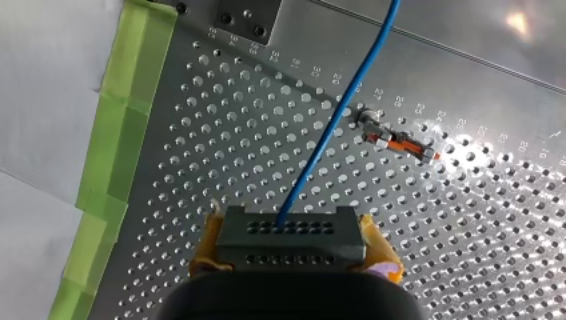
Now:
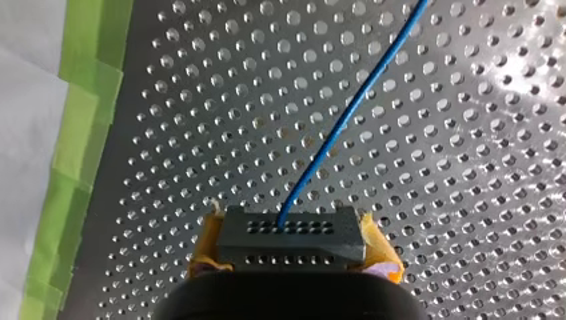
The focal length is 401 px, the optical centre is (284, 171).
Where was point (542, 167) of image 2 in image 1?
[440, 273]
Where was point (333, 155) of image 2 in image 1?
hidden
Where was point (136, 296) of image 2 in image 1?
out of view
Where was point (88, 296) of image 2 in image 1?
out of view
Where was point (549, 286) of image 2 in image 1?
out of view
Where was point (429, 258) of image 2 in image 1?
out of view
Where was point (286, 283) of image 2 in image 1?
on the gripper
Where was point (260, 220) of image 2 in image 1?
on the gripper
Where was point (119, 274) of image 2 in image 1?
out of view
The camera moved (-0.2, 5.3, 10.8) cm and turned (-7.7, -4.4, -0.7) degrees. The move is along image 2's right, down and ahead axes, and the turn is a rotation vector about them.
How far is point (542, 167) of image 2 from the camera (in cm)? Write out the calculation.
Match in image 1: (440, 273)
Lens distortion: small
With the camera's turn undone = (440, 273) rotated by (7.7, 4.4, 0.7) degrees = (471, 222)
Shift in x = 471 - 542 = -71 px
Pixels from centre = 471 - 284 = 187 px
Depth = (focal length * move right - pixels from centre * move ahead) / shift = (401 * (-0.2) - 187 * 10.8) / (-71) = (-80.2 - 2019.6) / (-71) = -2099.8 / (-71) = 29.6 cm
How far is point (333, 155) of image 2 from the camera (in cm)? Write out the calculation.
Match in image 1: hidden, so can't triangulate
Depth ≈ 31.0 cm
